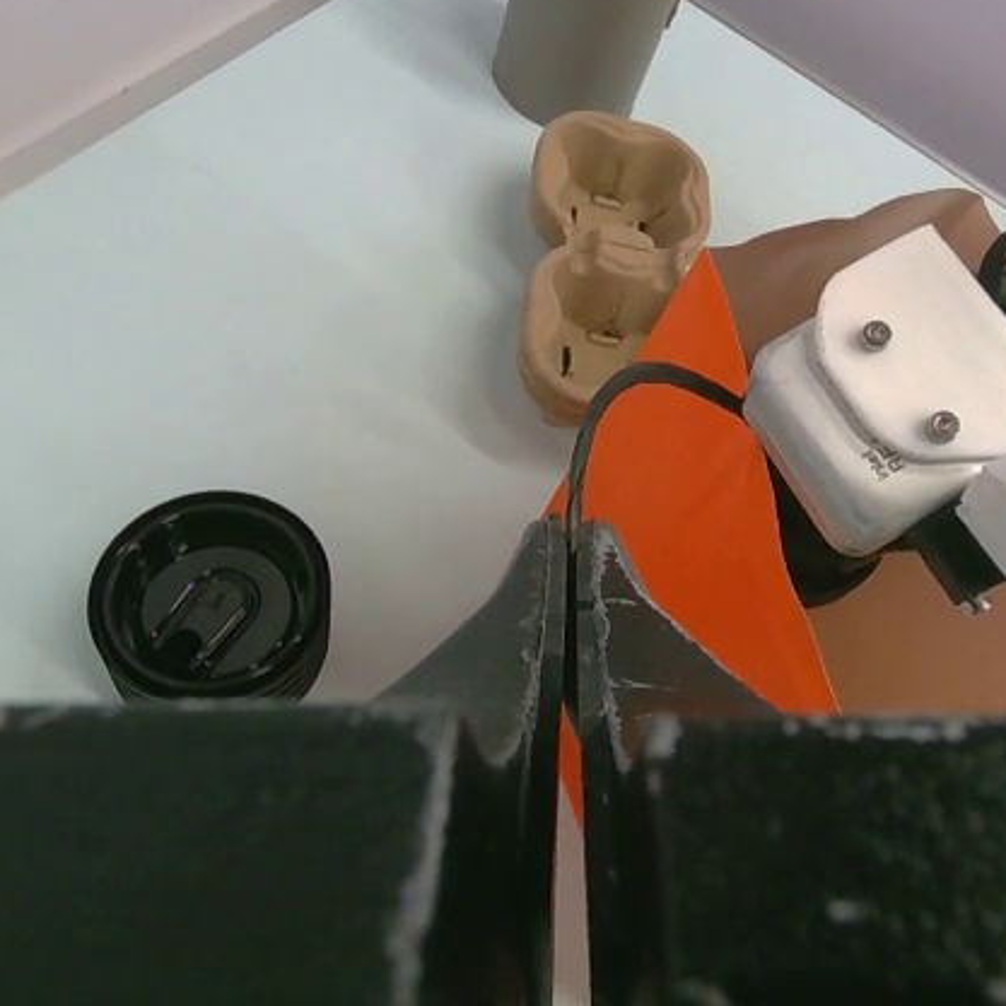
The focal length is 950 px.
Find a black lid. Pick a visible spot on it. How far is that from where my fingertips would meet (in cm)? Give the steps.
Where the fingertips would meet: pixel (570, 546), depth ~ 14.9 cm
Black lid: pixel (213, 594), depth ~ 38.5 cm
Ahead = object depth - fingertip depth = 38.5 - 14.9 = 23.6 cm
Right of the fingertips ~ -14.9 cm
Down from the fingertips ~ 4.8 cm
Distance = sqrt(ahead**2 + right**2 + down**2) = sqrt(23.6**2 + (-14.9)**2 + 4.8**2) = 28.3 cm
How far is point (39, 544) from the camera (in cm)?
42.0
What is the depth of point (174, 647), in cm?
36.6
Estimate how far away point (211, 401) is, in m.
0.479
